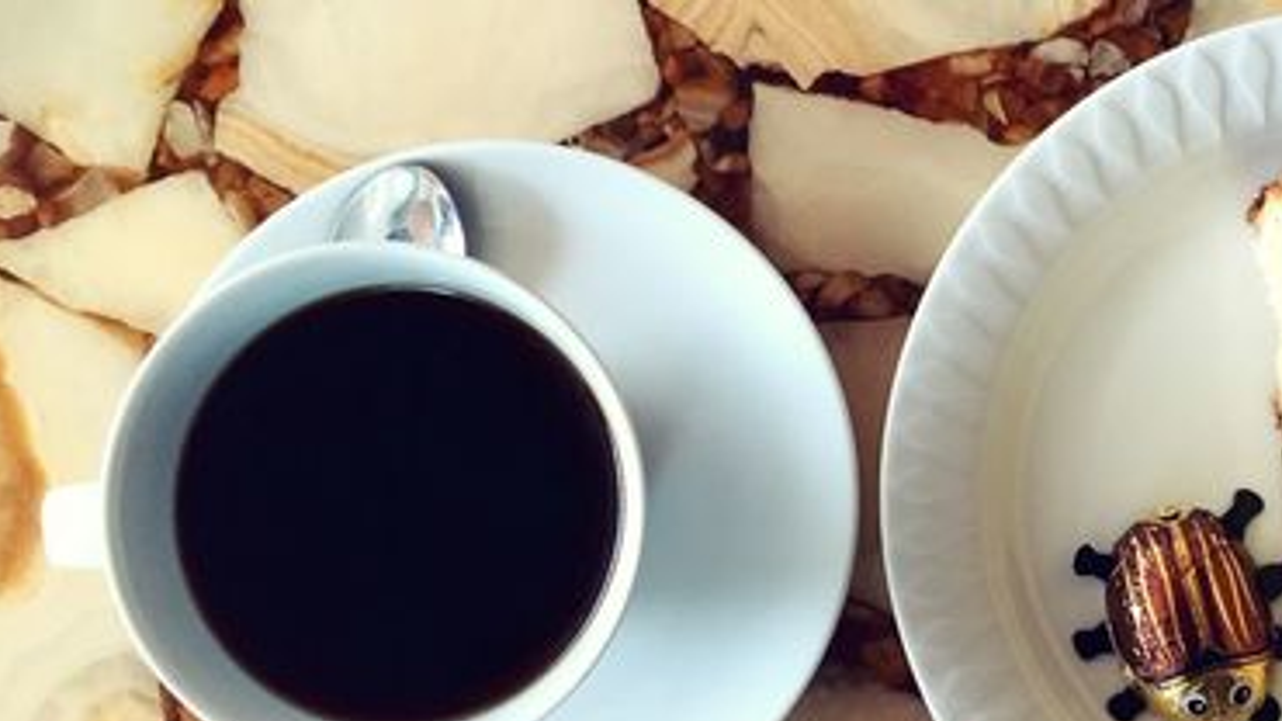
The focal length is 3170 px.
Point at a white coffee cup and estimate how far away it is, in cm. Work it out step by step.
Position in the image: (154, 556)
Endpoints: (50, 493), (625, 597)
Size in pixels = √((625 - 50)² + (597 - 493)²) = 584 px
Actual size ≈ 10.3 cm
Depth = focal length × actual size / size in pixels = 3170 × 10.3 / 584 = 55.9 cm
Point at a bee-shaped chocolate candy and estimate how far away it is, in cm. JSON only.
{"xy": [1190, 622], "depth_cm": 63.1}
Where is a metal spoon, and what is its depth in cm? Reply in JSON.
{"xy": [358, 220], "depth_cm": 61.2}
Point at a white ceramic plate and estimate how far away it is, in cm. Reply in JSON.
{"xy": [701, 504], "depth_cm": 61.2}
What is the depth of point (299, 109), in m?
0.671
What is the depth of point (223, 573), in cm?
57.1
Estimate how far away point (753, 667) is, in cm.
61.2
